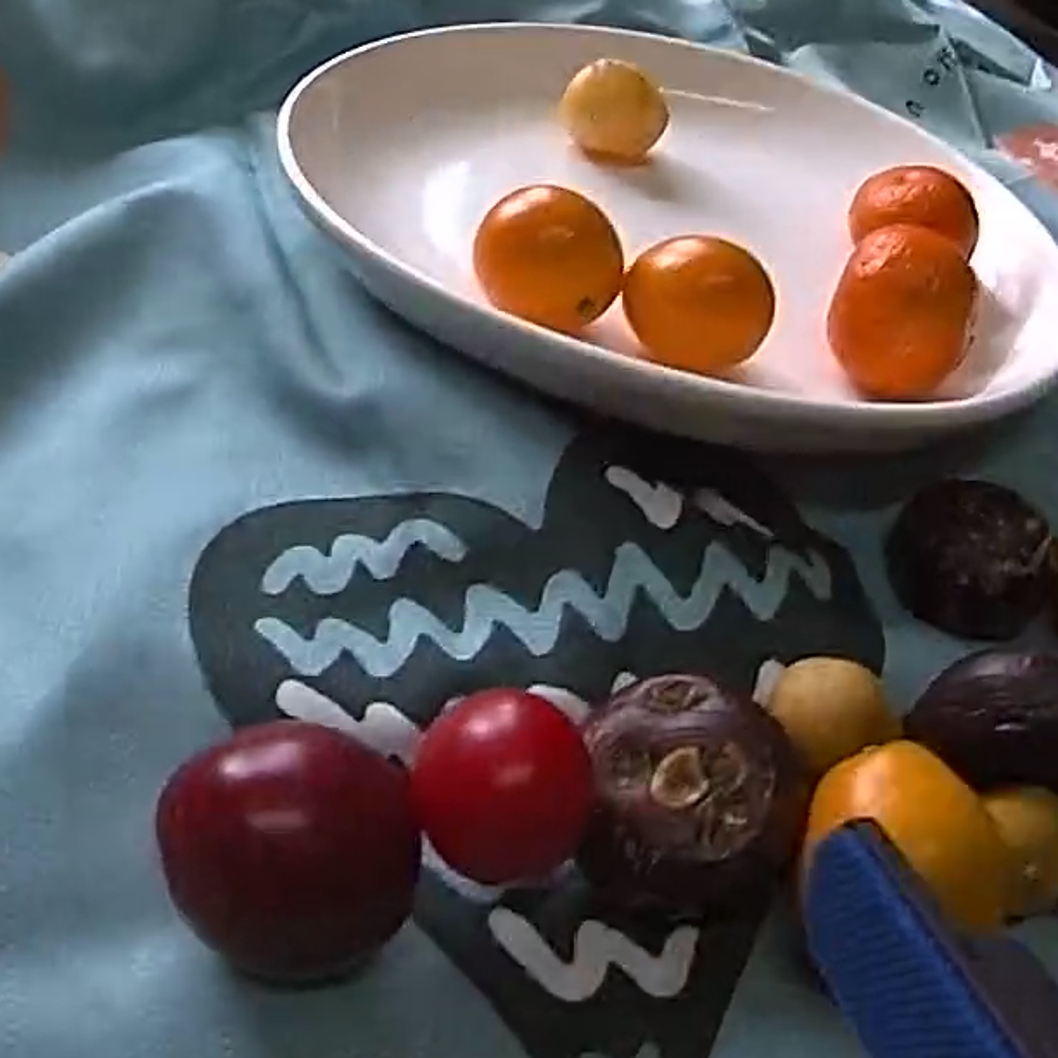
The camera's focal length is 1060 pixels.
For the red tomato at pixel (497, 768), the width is 27mm.
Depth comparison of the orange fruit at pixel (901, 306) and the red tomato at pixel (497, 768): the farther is the orange fruit.
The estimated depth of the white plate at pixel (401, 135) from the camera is 342mm.
